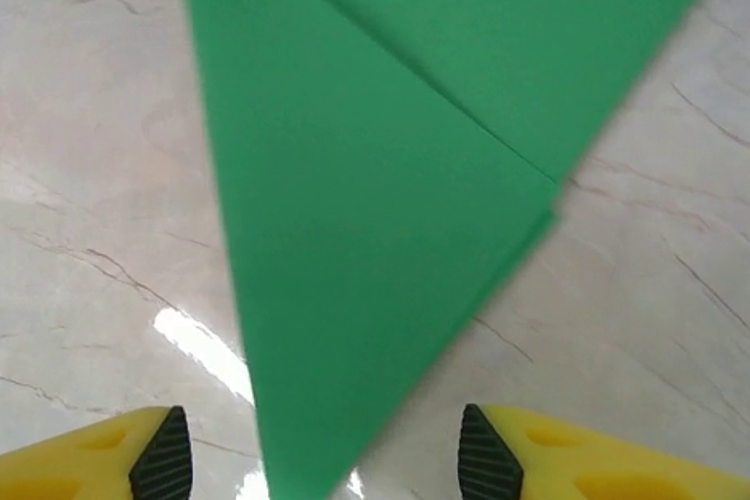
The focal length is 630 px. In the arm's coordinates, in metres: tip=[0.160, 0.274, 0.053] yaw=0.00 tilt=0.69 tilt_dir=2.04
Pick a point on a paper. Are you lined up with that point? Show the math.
Paper: pixel (418, 102)
Where the gripper would land if it went straight down: (390, 397)
Gap right in the image: about 0.009 m
Gap up in the image: about 0.059 m
Image right, in the arm's axes = (cos(yaw), sin(yaw)) = (cos(0.00), sin(0.00)) = (1.000, 0.000)
Image up, in the arm's axes = (-sin(yaw), cos(yaw)) = (0.000, 1.000)
Move = gap right * image right + gap up * image up = 0.009 * (1.000, 0.000) + 0.059 * (0.000, 1.000) = (0.009, 0.059) m
New position = tip + move = (0.160, 0.274) + (0.009, 0.059) = (0.169, 0.333) m
Distance to move = sqrt(0.009^2 + 0.059^2) = 0.060 m
Lined up (within 0.02 m)? 0.060 >= 0.02, so no
